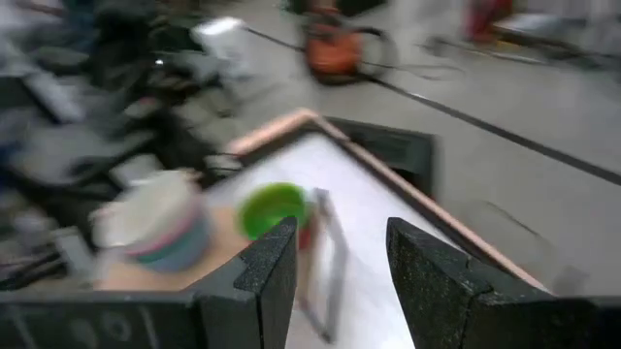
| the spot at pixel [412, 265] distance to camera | 3.2 in |
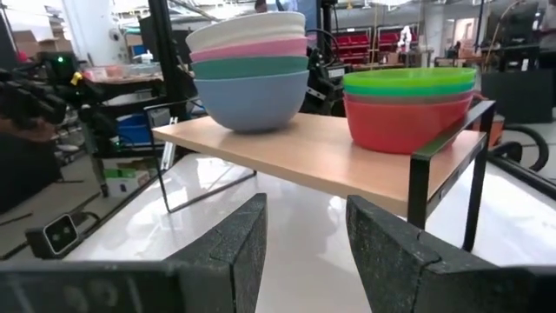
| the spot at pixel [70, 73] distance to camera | 29.2 in |
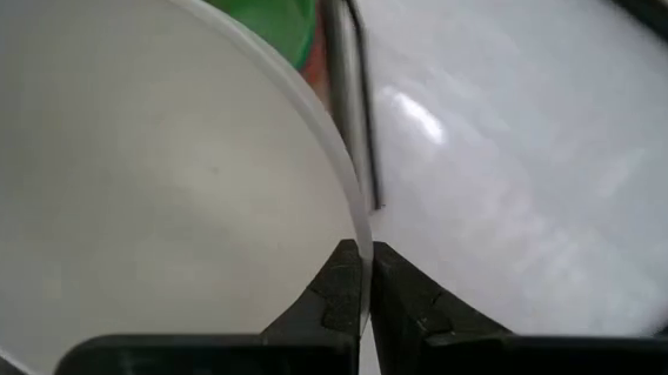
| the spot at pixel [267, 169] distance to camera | 5.1 in |
